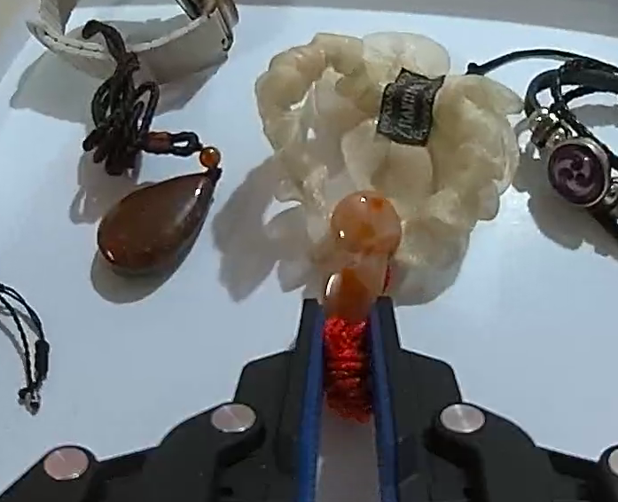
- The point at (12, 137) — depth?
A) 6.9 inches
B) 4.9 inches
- A
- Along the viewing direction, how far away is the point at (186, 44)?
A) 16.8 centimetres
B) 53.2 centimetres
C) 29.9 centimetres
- A
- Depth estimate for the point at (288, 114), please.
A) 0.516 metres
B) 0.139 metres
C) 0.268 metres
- B
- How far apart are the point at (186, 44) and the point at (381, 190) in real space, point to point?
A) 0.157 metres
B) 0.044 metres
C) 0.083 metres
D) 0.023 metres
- C
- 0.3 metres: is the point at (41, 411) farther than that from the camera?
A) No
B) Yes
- A
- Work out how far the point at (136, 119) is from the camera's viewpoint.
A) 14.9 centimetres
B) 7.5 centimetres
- A
